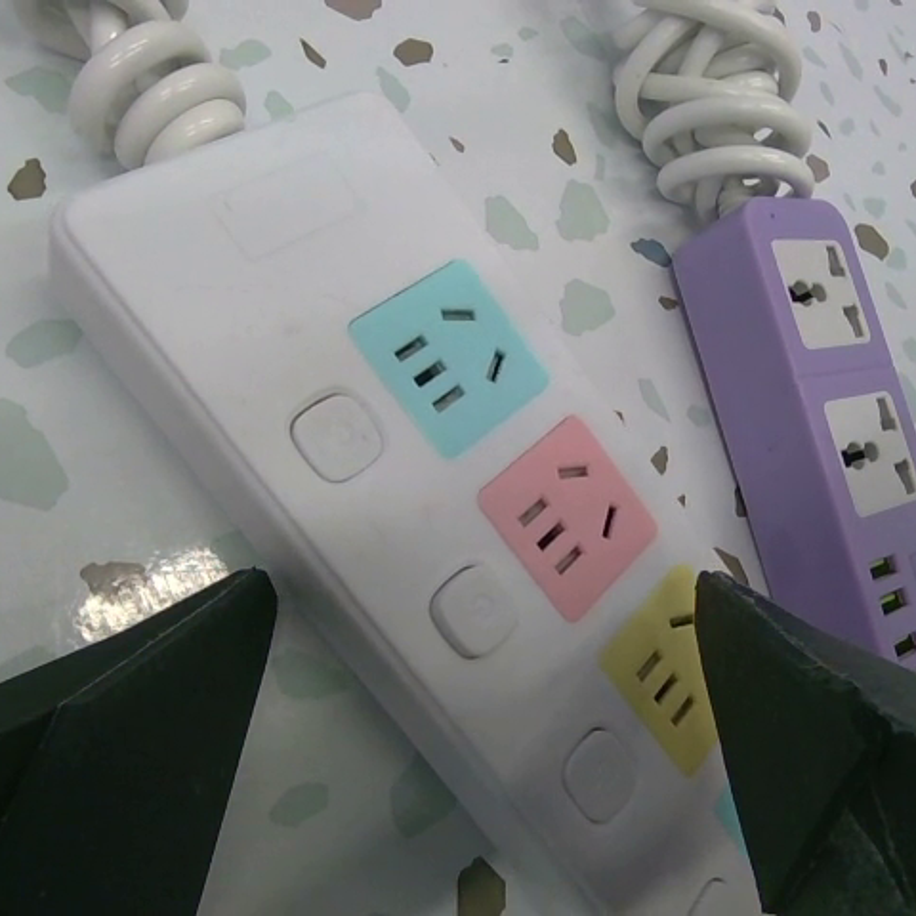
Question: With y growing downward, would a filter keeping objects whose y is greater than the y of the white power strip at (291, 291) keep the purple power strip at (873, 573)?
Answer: yes

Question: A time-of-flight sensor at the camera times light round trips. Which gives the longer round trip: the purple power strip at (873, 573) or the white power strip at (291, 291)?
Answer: the purple power strip

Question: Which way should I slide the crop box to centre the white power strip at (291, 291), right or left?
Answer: left

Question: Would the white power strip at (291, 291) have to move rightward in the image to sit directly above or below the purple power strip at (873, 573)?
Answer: yes

